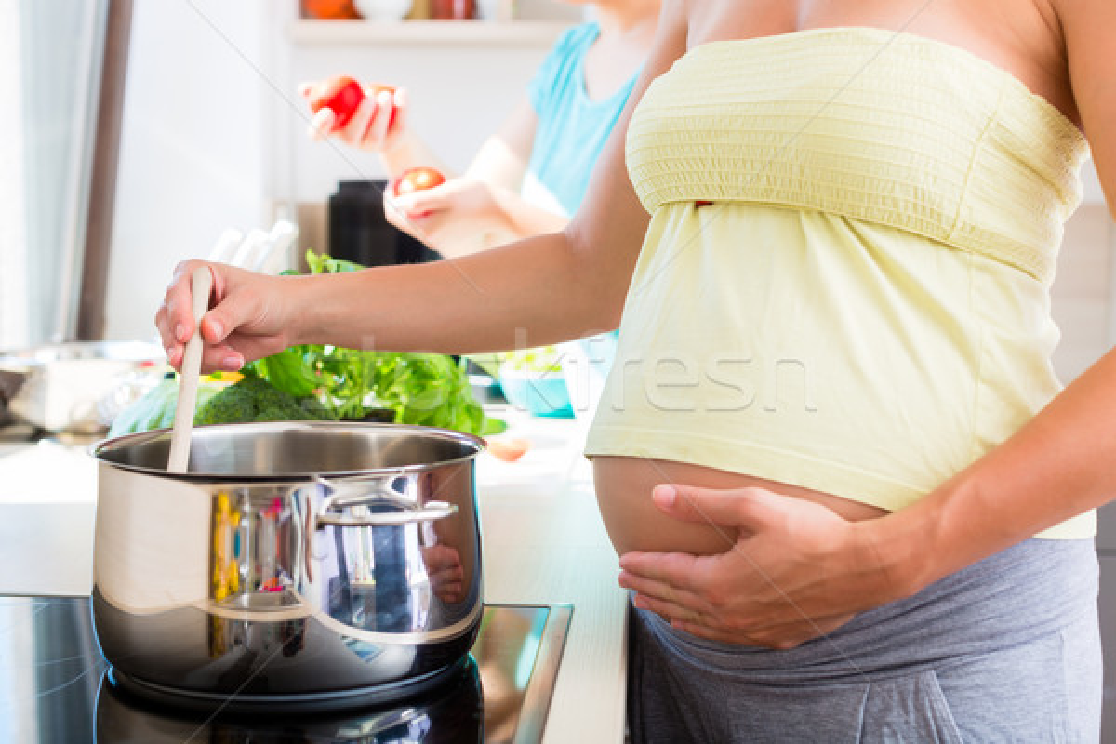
dist the stainless steel pot at (x=287, y=560) to the broccoli floret at (x=255, y=404)? In cm, please. Number only.
=> 47.8
Which has more distance from the camera: the wooden spoon at (x=190, y=374) or the broccoli floret at (x=255, y=404)?
=> broccoli floret
The stainless steel pot at (x=287, y=560) is how far from the camera? In cm, please. Number only.
=> 100.3
In this image, which is closer: the point at (x=949, y=39) or the point at (x=625, y=58)?
=> point at (x=949, y=39)
Determine whether the point at (x=793, y=564) is located at a distance greater than 67 centimetres from the camera.
=> yes
Find the depth of the point at (x=720, y=302). In cm, please. Number only.
=> 110.2
